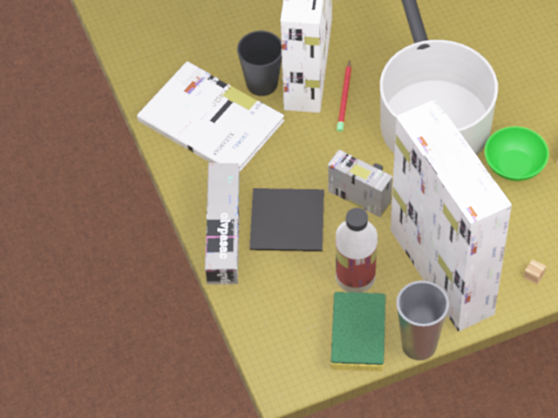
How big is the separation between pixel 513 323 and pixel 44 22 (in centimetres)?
159.1

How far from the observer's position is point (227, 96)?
2.675 meters

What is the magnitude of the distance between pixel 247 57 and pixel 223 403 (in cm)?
79.1

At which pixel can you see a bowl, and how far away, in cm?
[516,153], 261.4 cm

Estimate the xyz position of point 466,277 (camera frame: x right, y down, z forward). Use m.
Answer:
(0.248, 0.090, 2.336)

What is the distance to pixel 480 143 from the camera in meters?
2.599

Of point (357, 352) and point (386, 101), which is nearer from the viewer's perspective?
point (357, 352)

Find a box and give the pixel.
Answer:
(304,52)

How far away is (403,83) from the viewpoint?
2673 millimetres

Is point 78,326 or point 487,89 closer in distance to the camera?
point 487,89

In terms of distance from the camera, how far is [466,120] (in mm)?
2650

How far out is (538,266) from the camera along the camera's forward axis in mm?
2486

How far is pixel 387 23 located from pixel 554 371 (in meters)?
0.819

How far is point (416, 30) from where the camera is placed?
2.628 meters

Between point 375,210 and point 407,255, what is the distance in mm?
84

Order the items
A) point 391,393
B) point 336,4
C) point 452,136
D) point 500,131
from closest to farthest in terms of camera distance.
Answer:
point 452,136, point 500,131, point 336,4, point 391,393

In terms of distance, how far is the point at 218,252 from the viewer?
2487 millimetres

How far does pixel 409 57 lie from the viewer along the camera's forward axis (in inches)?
103.65

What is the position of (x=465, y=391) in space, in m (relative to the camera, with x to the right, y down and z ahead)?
(0.337, 0.331, 3.209)
